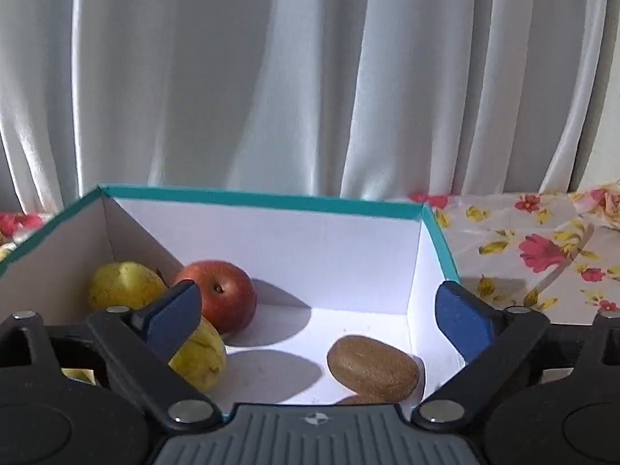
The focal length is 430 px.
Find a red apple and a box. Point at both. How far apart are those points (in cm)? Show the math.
Red apple: pixel (226, 288), depth: about 31.6 cm
Box: pixel (331, 268), depth: about 35.1 cm
Difference across the image: about 8.2 cm
Depth difference = 35.1 - 31.6 = 3.5 cm
Total distance = sqrt(difference across the image^2 + depth difference^2) = sqrt(8.2^2 + 3.5^2) = 8.9 cm
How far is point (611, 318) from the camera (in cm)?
7.6
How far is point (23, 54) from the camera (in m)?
0.396
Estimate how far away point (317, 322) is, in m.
0.351
